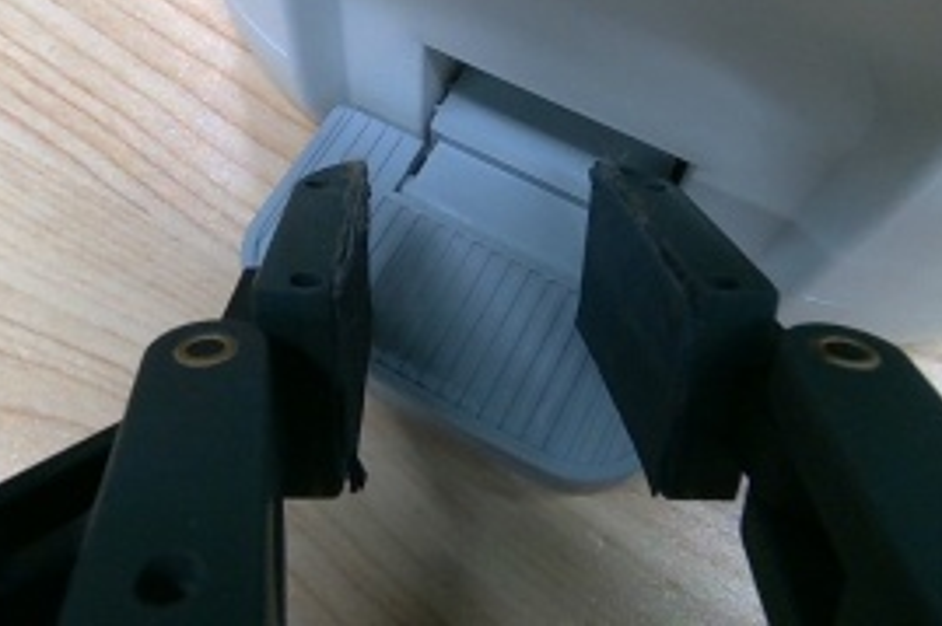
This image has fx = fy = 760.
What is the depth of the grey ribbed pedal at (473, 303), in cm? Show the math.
Physical size ≈ 2.7 cm
Endpoints: (398, 393), (518, 251)
Size in pixels = √((518 − 398)² + (393 − 251)²) = 186 px
Distance = focal length × physical size / size in pixels = 760 × 2.7 / 186 = 11.0 cm
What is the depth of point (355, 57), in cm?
11.8
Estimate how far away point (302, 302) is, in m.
0.072
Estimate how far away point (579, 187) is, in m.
0.108
